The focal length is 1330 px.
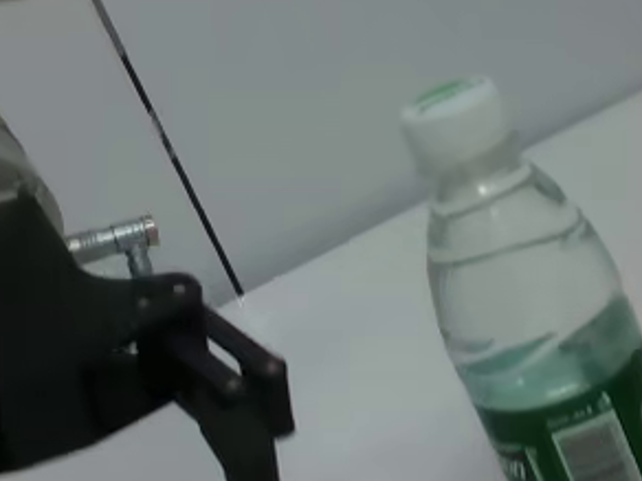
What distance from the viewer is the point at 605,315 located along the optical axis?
1.330ft

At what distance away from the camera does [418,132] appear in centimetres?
39.4

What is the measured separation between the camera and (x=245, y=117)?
0.832m

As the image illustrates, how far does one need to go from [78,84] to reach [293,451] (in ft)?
0.947

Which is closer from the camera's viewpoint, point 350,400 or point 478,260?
point 478,260

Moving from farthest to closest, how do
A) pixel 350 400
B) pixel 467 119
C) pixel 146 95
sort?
1. pixel 146 95
2. pixel 350 400
3. pixel 467 119

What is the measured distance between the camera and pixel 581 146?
32.78 inches

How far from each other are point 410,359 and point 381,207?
22.1cm

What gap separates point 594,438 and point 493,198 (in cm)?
8.0

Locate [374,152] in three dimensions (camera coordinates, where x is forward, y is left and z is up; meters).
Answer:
(0.859, -0.035, 0.057)

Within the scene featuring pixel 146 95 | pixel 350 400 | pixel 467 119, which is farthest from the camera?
pixel 146 95

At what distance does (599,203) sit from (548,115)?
0.501 ft

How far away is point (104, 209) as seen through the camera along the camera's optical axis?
32.17 inches

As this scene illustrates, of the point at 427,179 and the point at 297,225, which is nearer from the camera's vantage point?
the point at 427,179

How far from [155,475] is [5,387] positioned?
329 mm

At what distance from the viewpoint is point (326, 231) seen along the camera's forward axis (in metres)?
0.866

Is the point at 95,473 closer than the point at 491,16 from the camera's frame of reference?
Yes

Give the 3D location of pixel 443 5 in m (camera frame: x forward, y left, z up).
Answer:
(0.838, -0.078, 0.150)

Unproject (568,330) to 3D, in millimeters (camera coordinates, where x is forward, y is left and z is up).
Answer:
(400, -74, -27)

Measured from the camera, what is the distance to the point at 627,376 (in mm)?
409

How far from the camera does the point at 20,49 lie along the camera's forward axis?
779mm

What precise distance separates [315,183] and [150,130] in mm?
112

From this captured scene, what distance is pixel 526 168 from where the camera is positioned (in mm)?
407
